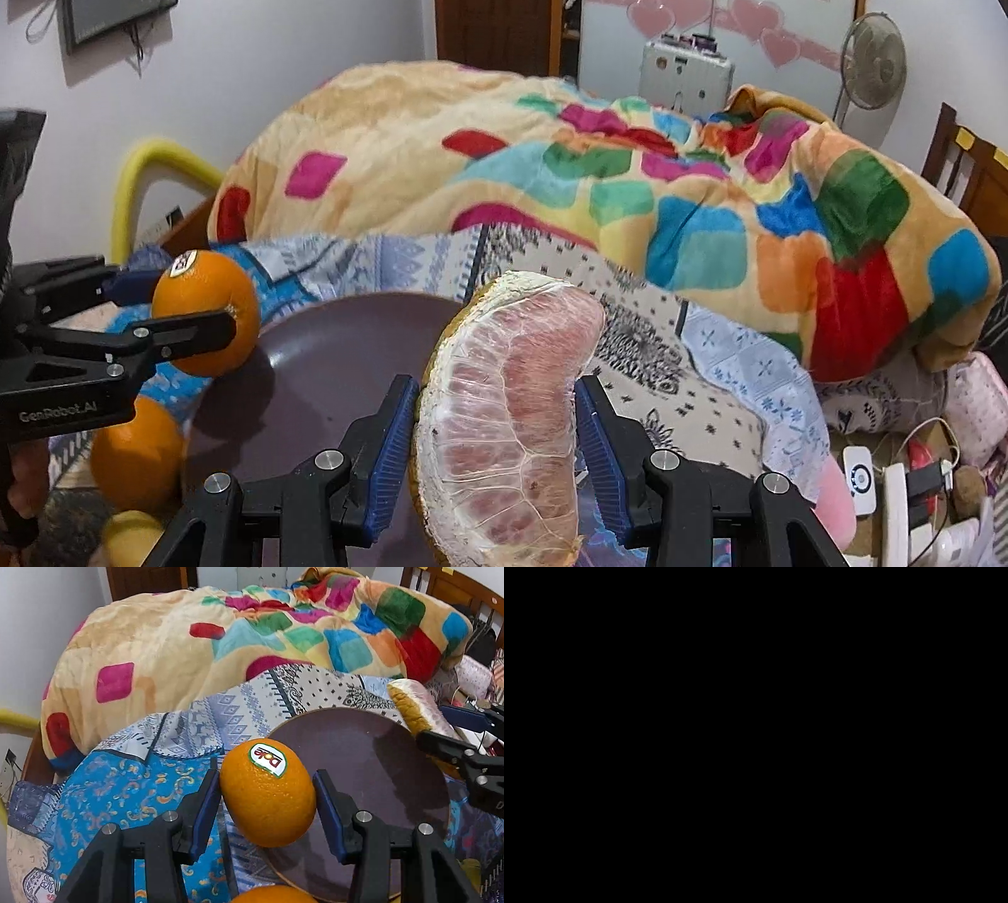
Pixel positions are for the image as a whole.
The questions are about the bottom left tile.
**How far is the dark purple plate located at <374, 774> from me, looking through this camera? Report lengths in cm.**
19.0

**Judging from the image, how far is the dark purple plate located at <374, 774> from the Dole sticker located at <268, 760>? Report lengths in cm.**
14.2

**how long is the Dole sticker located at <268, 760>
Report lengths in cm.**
1.9

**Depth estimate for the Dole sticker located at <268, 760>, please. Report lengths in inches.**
3.8

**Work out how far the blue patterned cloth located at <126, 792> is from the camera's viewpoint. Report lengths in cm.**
17.1

